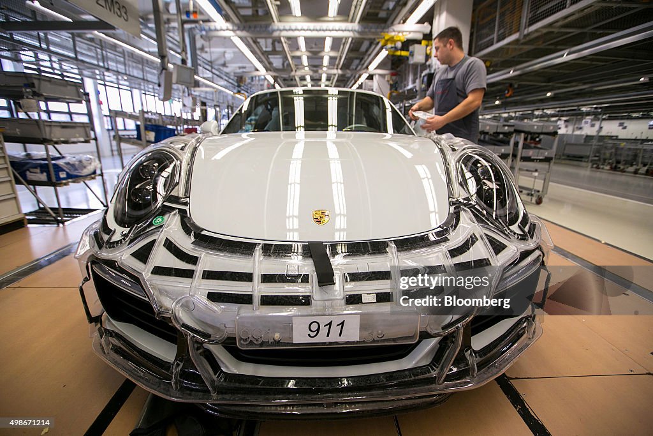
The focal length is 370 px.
Looking at this picture, how long is the front grille near [322, 354]? Tell me briefly.
=> Approximately 2.3 ft.
Estimate the distance between the camera and the car hood near [319, 183]. Tell me briefly.
=> Approximately 5.5 ft.
What would the car hood near [319, 183] measure tip to tip? Tell me briefly.
=> Roughly 3.8 ft.
What would a ruler say the front bumper near [319, 390] is, lengthwise? Tell me briefly.
=> close to 5.0 ft
